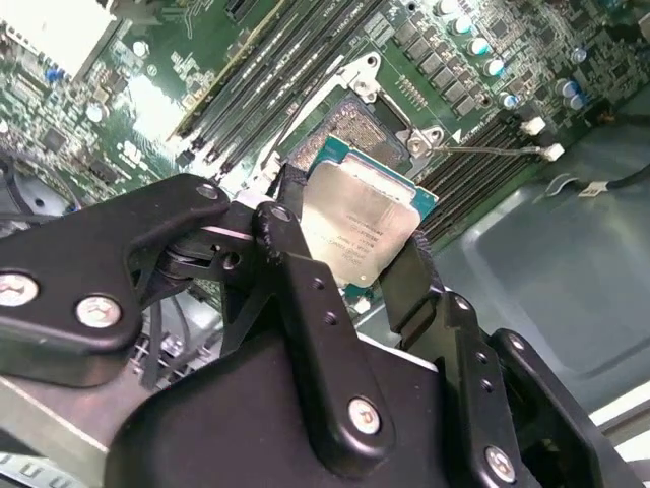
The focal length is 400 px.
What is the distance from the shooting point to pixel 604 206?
20.0 centimetres

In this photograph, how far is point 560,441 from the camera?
0.091 metres

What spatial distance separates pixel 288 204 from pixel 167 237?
46 mm

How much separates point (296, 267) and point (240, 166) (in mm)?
170

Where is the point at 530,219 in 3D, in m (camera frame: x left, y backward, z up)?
(-0.122, -0.235, 0.013)

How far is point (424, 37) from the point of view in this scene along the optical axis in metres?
0.214

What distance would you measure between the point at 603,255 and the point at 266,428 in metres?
0.184

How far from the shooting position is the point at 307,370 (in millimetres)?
69

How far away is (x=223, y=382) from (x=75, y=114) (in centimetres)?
23.1

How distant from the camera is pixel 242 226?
0.361ft

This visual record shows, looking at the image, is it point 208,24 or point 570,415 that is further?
point 208,24

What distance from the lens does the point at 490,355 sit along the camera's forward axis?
10.0 cm

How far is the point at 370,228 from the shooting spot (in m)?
0.148

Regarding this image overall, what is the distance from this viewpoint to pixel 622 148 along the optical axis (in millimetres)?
211

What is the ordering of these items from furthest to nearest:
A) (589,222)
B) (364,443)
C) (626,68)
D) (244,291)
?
(626,68) > (589,222) > (244,291) > (364,443)

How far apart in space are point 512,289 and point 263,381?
0.177 meters

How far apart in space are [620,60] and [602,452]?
0.225 m

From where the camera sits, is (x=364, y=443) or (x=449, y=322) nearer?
(x=364, y=443)

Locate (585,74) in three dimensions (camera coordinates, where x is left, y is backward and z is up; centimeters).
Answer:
(-14.8, -22.5, 9.4)

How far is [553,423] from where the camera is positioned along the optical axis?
94 mm

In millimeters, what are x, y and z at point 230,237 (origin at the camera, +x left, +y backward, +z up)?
(24, -104, 1)

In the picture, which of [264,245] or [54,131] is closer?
[264,245]

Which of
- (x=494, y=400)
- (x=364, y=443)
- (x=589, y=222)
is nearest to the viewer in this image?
(x=364, y=443)
